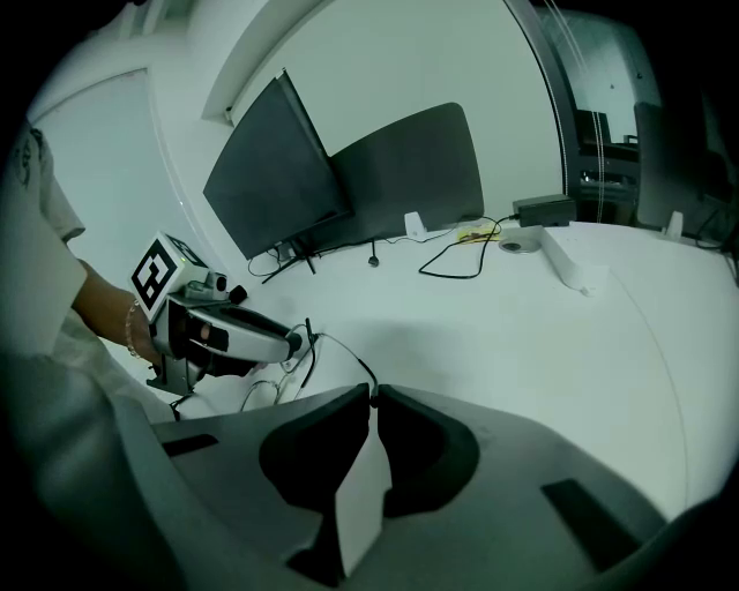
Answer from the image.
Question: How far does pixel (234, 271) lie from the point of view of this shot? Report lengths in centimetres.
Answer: 81.9 cm

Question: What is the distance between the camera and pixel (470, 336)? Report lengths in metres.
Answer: 0.144 m

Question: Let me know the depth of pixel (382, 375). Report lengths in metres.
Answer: 0.147 m

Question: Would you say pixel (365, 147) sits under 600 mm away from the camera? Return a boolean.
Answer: True

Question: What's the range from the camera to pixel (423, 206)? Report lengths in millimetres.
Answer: 360 mm

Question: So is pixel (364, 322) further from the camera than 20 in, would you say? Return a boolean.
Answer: False

